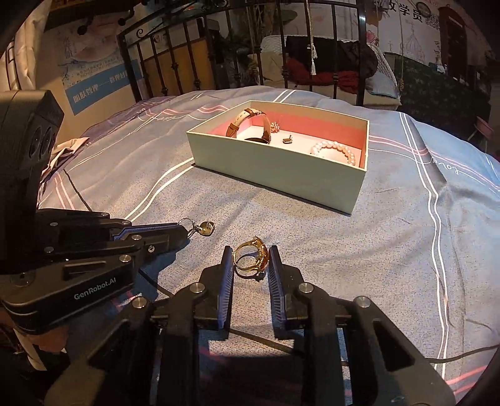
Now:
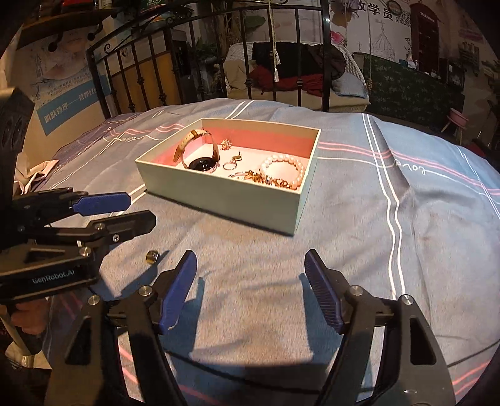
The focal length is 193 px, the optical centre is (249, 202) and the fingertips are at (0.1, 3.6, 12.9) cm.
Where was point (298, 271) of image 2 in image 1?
[360, 247]
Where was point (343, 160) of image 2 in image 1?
[386, 152]
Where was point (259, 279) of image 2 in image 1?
[324, 252]
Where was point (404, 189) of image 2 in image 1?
[441, 183]
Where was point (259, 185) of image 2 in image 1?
[325, 159]
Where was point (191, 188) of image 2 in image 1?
[249, 161]
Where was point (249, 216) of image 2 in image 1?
[308, 193]
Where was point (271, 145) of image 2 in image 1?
[320, 132]
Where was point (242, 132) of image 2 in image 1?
[291, 117]
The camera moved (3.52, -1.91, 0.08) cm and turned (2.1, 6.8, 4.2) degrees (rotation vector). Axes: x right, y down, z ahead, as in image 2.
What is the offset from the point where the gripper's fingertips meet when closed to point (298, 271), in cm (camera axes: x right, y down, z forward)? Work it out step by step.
Match in image 1: (360, 247)
Lens distortion: too large to triangulate
Estimated depth: about 13.8 cm
Right of the camera: about 3.8 cm
Down from the camera: about 5.3 cm
From the fingertips = (right, down, depth) - fingertips = (3.8, 5.3, 13.8) - (0.1, 3.6, 12.9) = (3.7, 1.7, 0.9) cm
Between the fingers? no
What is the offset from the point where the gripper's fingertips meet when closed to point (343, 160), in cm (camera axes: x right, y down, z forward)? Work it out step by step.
Match in image 1: (386, 152)
Lens distortion: too large to triangulate
Estimated depth: about 25.7 cm
Right of the camera: about 14.0 cm
Down from the camera: about -6.2 cm
From the fingertips = (right, down, depth) - fingertips = (14.0, -6.2, 25.7) - (0.1, 3.6, 12.9) = (13.9, -9.8, 12.8) cm
Between the fingers? no
